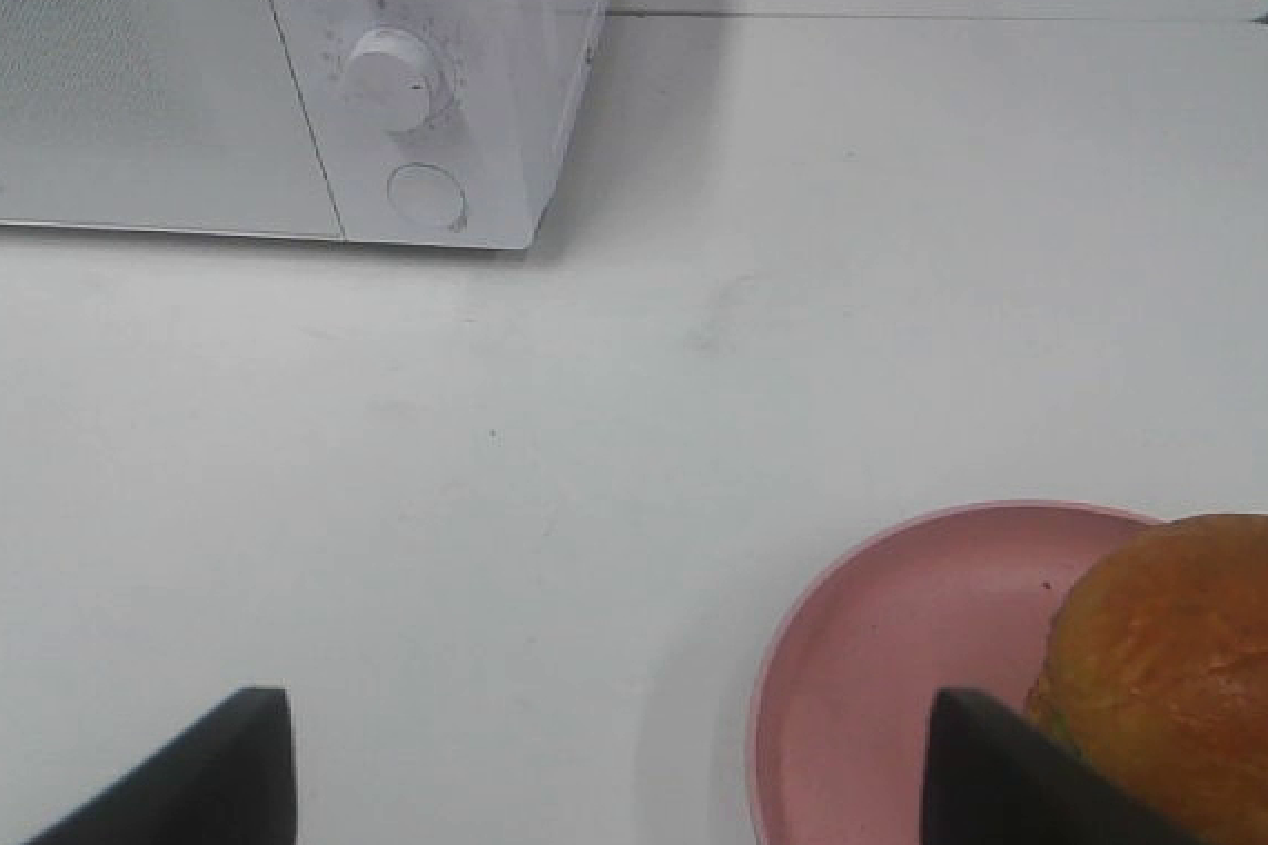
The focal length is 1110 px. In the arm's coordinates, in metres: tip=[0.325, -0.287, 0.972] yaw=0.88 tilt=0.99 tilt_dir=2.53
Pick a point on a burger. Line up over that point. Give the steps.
Burger: pixel (1202, 686)
Where the gripper would land: below the picture
Gap right in the picture ≈ 0.131 m
Gap up in the picture ≈ 0.072 m
Picture right, in the arm's axes = (cos(yaw), sin(yaw)) = (cos(0.88), sin(0.88)) = (0.637, 0.771)
Picture up, in the arm's axes = (-sin(yaw), cos(yaw)) = (-0.771, 0.637)
Move = gap right × picture right + gap up × picture up = 0.131 × (0.637, 0.771) + 0.072 × (-0.771, 0.637) = (0.028, 0.147) m
Goal = tip + move = (0.325, -0.287) + (0.028, 0.147) = (0.353, -0.140) m
Distance to move = √(0.028² + 0.147²) = 0.150 m
Lined up before moving (within 0.02 m)? 0.150 ≥ 0.02, so no
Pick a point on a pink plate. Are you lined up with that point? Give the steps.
Pink plate: pixel (879, 694)
Where the gripper would land: below the picture
Gap right in the picture ≈ 0.066 m
Gap up in the picture ≈ 0.109 m
Picture right, in the arm's axes = (cos(yaw), sin(yaw)) = (cos(0.88), sin(0.88)) = (0.637, 0.771)
Picture up, in the arm's axes = (-sin(yaw), cos(yaw)) = (-0.771, 0.637)
Move = gap right × picture right + gap up × picture up = 0.066 × (0.637, 0.771) + 0.109 × (-0.771, 0.637) = (-0.042, 0.120) m
Goal = tip + move = (0.325, -0.287) + (-0.042, 0.120) = (0.283, -0.167) m
Distance to move = √((-0.042)² + 0.120²) = 0.127 m
Lined up (within 0.02 m)? 0.127 ≥ 0.02, so no
